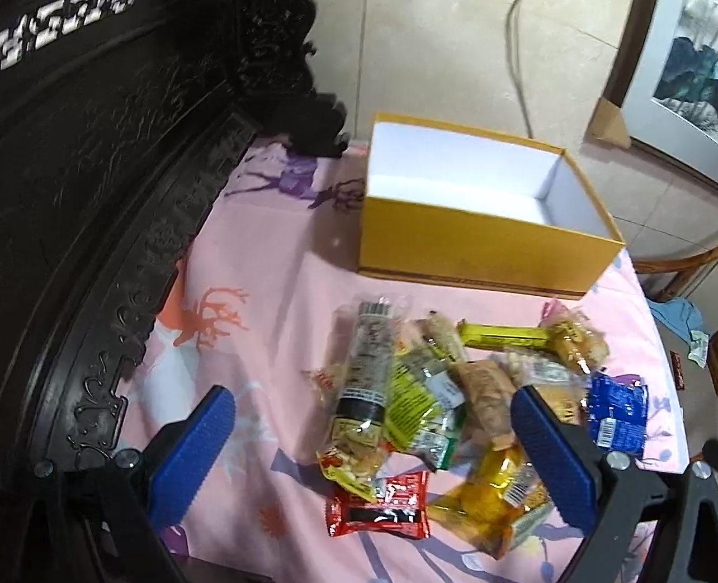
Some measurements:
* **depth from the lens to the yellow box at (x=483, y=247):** 37 centimeters
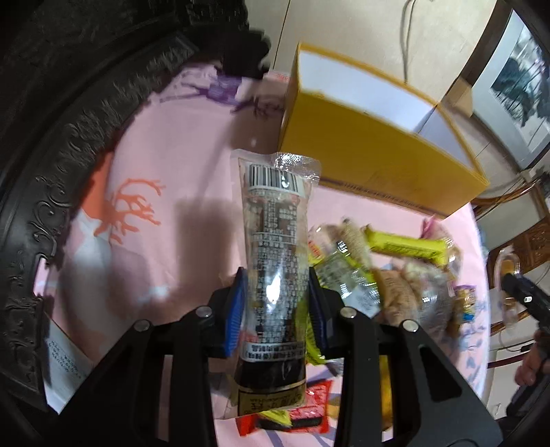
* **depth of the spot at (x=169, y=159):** 25 centimeters
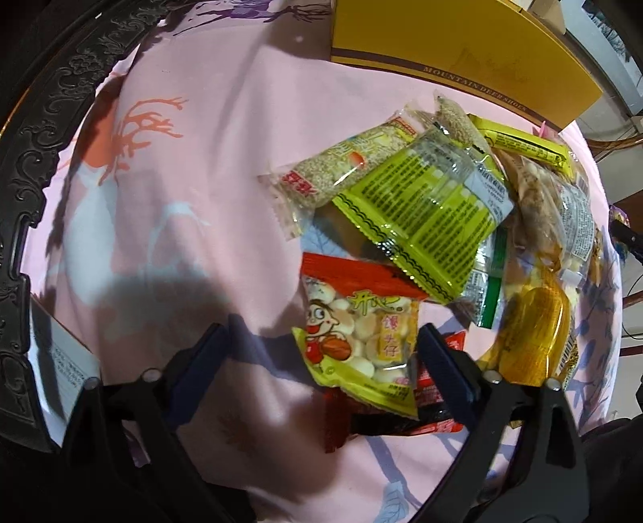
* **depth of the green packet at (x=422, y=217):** 11 centimeters
